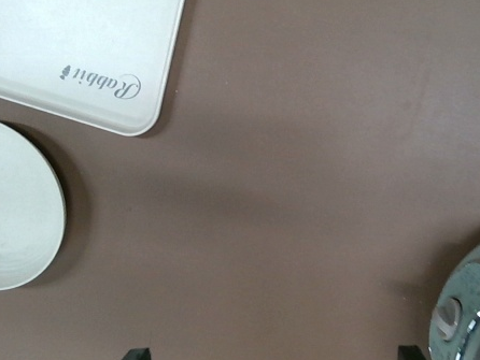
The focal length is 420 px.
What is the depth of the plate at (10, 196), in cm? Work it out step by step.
Physical span ~ 18.1 cm
Edges: (10, 129), (10, 288)
Span in pixels = 288 - 129 = 159 px
Distance = focal length * physical span / span in pixels = 420 * 18.1 / 159 = 47.8 cm
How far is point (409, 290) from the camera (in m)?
0.464
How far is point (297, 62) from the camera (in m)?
0.423
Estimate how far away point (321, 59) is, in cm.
42.1
